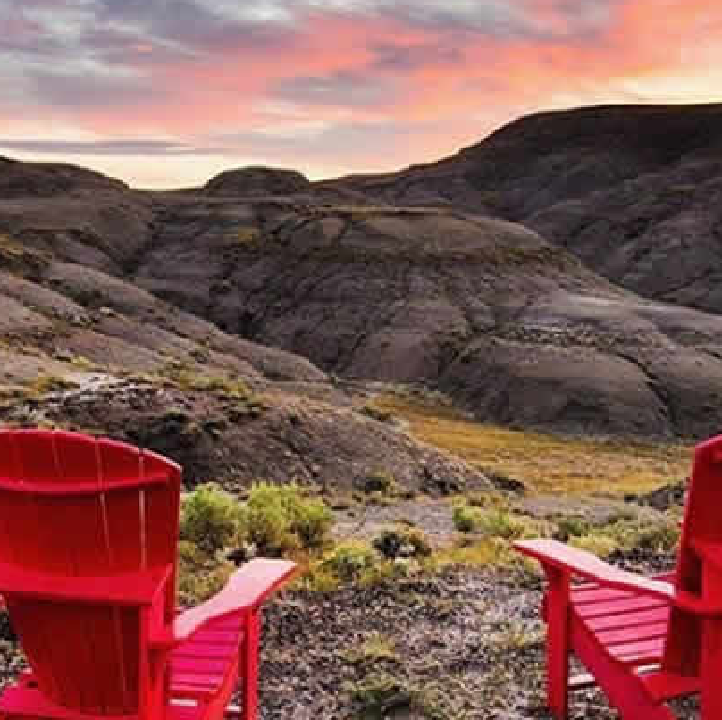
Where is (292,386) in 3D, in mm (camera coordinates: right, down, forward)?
(-2777, 1069, 40616)

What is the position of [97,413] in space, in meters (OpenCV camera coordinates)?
(-5.25, 1.05, 20.10)

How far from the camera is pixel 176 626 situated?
12.7 feet

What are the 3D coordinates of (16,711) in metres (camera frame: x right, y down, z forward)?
(-1.36, 1.39, 4.06)

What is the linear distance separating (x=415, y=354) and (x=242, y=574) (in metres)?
50.7

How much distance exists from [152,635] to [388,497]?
1299 cm

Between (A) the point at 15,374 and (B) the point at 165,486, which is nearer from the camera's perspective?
(B) the point at 165,486

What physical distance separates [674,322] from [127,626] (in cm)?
5466

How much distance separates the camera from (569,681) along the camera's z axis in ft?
17.4

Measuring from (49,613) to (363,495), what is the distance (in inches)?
491

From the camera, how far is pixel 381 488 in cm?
1878

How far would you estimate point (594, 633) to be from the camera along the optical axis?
15.8ft

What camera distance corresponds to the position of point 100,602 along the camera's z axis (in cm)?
360

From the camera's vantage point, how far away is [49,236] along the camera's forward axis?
237 feet

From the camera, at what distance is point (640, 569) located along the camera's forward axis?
8772 millimetres

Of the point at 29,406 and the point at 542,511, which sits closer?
the point at 542,511

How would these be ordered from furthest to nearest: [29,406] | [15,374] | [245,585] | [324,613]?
[15,374] > [29,406] > [324,613] > [245,585]

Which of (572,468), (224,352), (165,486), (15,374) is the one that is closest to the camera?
(165,486)

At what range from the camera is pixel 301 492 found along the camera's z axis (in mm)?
15219

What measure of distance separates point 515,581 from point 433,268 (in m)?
57.2

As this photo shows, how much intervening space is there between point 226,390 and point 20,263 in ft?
120

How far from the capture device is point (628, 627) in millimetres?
4884

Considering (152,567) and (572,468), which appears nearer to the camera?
(152,567)
